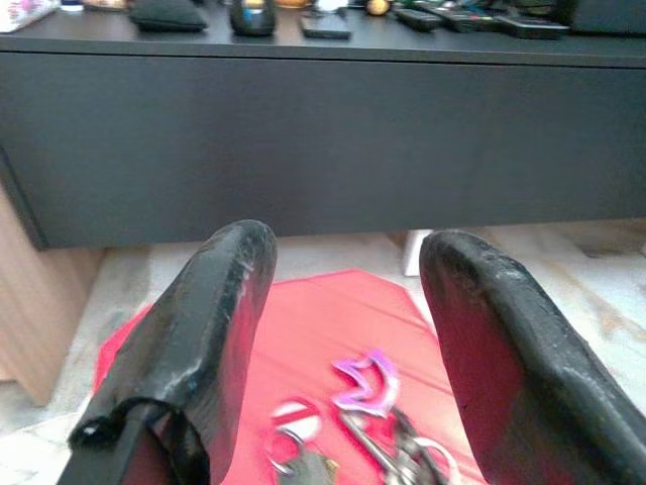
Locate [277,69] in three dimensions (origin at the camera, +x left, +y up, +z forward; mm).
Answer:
(64, 238, 577)

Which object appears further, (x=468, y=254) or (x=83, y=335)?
(x=83, y=335)

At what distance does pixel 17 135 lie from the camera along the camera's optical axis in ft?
1.874

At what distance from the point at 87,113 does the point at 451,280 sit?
2.067 feet

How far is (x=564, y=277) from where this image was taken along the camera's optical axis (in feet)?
3.438

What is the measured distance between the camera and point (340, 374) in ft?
1.015

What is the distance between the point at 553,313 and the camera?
62mm

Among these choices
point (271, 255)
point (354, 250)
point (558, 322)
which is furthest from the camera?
point (354, 250)

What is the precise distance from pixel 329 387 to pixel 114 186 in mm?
517

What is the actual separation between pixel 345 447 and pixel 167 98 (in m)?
0.513

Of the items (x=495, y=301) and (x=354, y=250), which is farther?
(x=354, y=250)

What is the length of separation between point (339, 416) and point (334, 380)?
0.098 feet

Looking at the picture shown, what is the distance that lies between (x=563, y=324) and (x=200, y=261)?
59mm

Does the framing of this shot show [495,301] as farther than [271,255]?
No

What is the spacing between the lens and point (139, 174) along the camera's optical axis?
0.639 m

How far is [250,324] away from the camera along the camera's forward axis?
0.249 ft

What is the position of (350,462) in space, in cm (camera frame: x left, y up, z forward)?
(-1.9, -14.4, 25.8)

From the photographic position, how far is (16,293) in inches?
25.00

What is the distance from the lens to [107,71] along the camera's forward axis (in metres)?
0.540

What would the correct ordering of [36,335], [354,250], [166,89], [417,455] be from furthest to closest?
[354,250] > [36,335] > [166,89] > [417,455]

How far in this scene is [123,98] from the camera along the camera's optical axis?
56.5 centimetres

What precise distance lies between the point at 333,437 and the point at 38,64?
57.2 cm

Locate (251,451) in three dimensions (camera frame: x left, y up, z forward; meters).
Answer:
(0.045, -0.138, 0.260)
